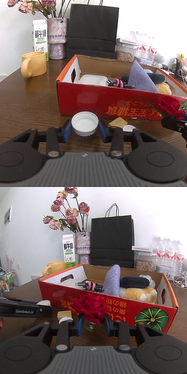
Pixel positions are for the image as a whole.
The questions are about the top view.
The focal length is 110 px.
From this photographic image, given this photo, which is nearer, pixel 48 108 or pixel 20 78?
pixel 48 108

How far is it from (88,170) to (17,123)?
0.179 meters

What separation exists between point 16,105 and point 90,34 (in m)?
0.470

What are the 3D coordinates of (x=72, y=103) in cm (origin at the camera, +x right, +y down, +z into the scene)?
(-3.6, 1.8, 18.0)

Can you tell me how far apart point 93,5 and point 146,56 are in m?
0.444

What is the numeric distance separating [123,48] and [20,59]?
0.690 metres

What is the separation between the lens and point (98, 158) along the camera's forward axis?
5.4 centimetres

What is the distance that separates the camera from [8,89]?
0.824 ft

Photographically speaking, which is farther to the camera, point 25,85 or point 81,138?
point 25,85

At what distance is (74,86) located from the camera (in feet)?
0.526

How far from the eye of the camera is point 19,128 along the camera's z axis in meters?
0.150

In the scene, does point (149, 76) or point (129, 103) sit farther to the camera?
point (149, 76)

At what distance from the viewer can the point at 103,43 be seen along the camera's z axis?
1.692ft

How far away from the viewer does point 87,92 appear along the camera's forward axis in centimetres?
16.6

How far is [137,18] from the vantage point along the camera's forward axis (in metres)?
0.528

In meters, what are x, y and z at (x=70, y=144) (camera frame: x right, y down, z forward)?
(-0.034, 0.076, 0.147)

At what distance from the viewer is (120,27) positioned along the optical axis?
1.853ft
